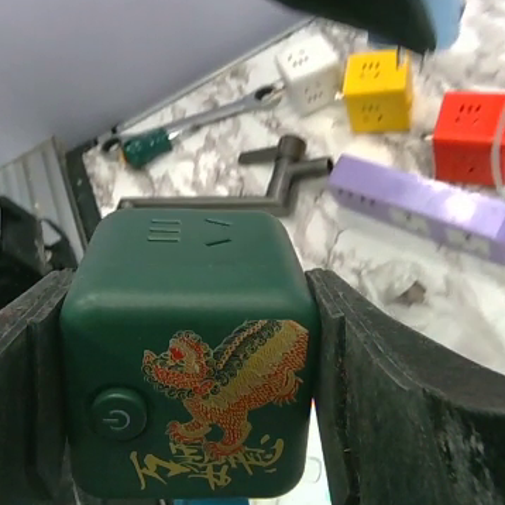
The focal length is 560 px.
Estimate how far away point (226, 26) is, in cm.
73.8
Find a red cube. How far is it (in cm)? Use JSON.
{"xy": [470, 114], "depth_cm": 46.4}
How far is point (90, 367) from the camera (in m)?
0.114
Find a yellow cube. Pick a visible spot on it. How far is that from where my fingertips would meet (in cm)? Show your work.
Where the fingertips would meet: pixel (195, 283), depth ≈ 14.9 cm
Yellow cube: pixel (378, 76), depth ≈ 52.8 cm
Ahead = object depth - fingertip depth = 52.8 - 14.9 = 37.9 cm
Right of the fingertips ≈ 16.0 cm
Down from the fingertips ≈ -14.7 cm
Straight-line distance = √(ahead² + right² + down²) = √(37.9² + 16.0² + (-14.7)²) = 43.7 cm
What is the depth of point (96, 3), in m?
0.658
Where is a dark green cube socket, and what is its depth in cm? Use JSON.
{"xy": [191, 326], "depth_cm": 11.4}
